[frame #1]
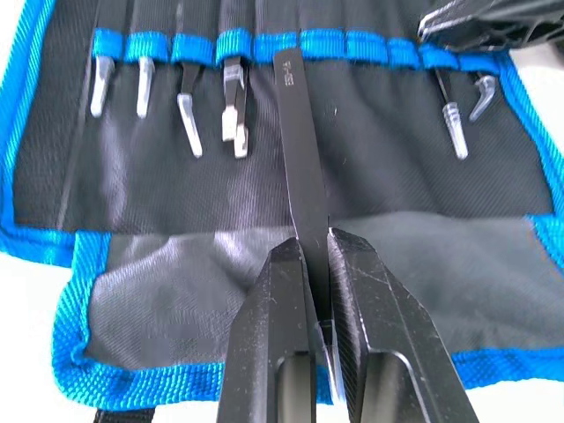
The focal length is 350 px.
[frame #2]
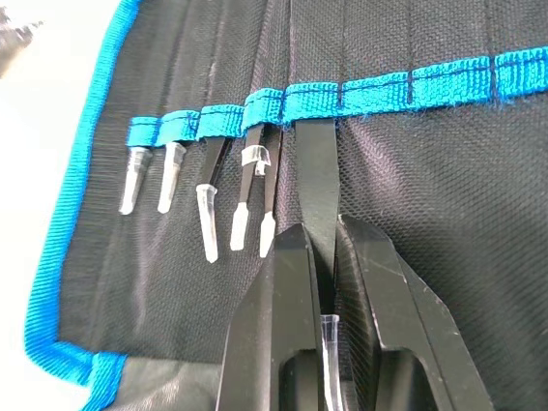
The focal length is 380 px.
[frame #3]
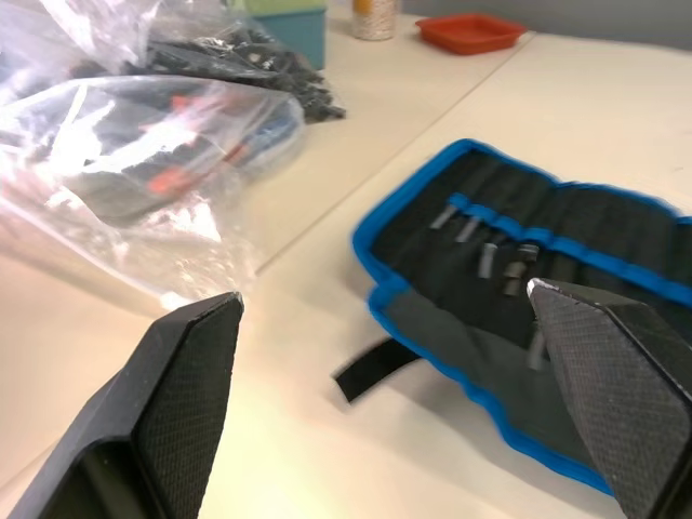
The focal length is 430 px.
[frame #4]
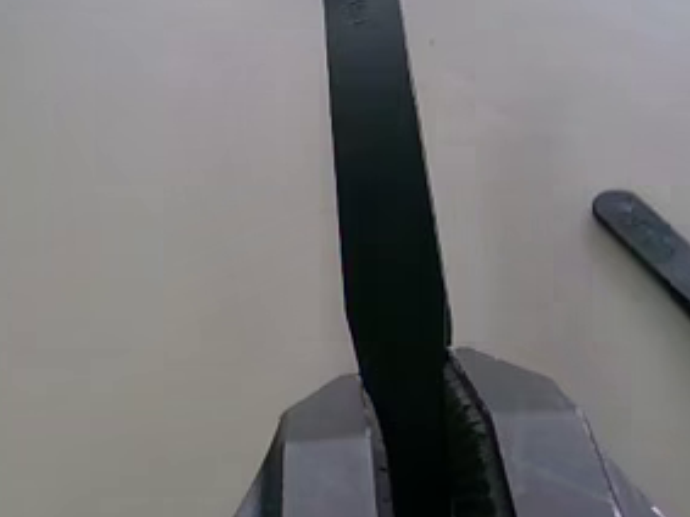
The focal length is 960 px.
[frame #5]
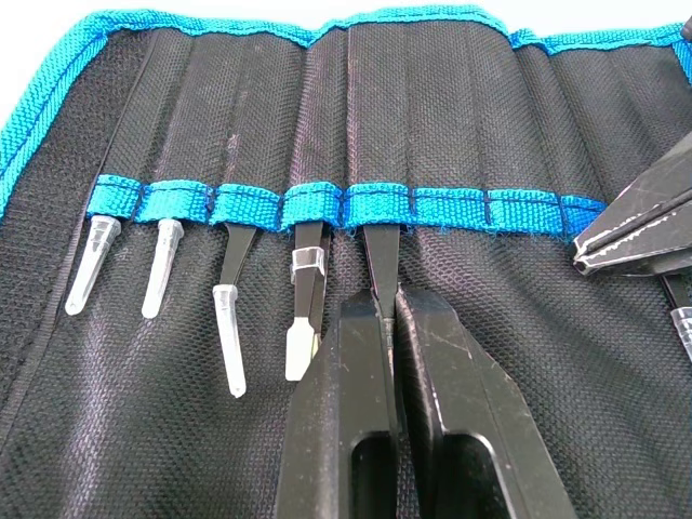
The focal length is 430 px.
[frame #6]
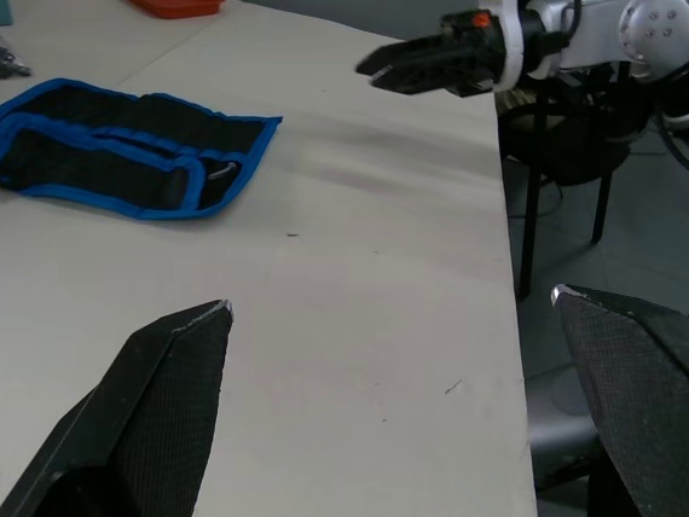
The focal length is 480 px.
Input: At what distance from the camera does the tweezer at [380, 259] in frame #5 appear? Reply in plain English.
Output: Approximately 100 millimetres.
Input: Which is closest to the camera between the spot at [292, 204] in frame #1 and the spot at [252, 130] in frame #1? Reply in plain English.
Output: The spot at [292, 204] in frame #1.
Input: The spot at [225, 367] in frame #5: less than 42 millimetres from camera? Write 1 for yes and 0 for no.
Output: 0
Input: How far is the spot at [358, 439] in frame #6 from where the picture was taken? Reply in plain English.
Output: It's about 235 millimetres away.
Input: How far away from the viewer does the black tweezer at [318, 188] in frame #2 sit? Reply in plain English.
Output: I'd estimate 102 millimetres.
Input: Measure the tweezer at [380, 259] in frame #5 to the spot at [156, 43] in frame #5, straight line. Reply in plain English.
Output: Around 111 millimetres, point to point.
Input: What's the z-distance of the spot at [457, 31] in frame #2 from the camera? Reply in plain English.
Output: The camera is 99 millimetres from the spot at [457, 31] in frame #2.
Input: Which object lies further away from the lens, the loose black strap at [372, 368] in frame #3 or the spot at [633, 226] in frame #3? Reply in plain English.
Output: The spot at [633, 226] in frame #3, I'd say.
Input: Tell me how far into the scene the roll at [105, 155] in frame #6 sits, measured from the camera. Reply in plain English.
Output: I'd say 343 millimetres.
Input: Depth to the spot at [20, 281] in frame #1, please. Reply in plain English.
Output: It's 106 millimetres away.
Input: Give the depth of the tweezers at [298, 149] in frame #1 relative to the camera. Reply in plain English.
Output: Roughly 106 millimetres.
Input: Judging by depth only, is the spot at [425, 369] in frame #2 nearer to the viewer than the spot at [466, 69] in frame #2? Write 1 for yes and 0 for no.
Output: 1
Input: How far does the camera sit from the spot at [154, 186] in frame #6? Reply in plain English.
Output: It's 334 millimetres away.
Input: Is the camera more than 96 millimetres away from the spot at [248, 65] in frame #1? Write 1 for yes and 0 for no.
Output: 1
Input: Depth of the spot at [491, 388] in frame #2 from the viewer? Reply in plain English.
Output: It's about 78 millimetres away.
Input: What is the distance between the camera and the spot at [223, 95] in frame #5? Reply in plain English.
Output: About 132 millimetres.
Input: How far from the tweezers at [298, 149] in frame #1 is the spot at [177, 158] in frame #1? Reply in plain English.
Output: ~50 millimetres
